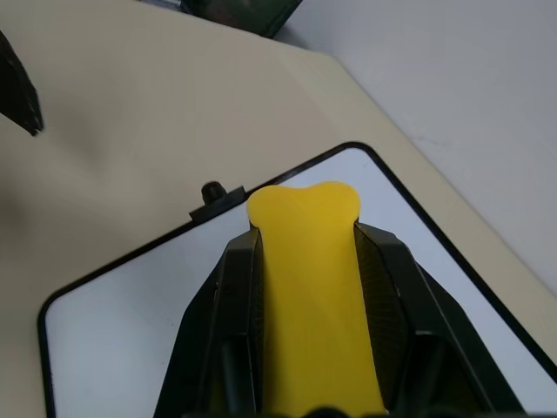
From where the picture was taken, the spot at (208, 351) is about 60 mm away.
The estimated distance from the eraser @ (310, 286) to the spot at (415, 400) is 35 mm.
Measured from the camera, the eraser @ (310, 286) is 91 mm away.
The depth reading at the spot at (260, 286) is 85 mm.
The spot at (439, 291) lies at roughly 68 mm from the camera.
